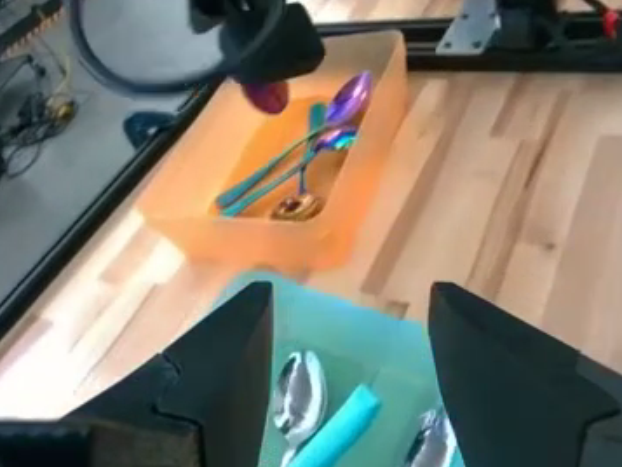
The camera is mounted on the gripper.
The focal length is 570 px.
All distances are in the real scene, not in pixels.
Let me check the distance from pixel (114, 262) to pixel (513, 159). around 38.7 centimeters
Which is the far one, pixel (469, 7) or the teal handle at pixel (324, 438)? pixel (469, 7)
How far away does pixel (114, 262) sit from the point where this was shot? around 56.1 centimeters
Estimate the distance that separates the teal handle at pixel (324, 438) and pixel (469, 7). around 48.1 centimeters
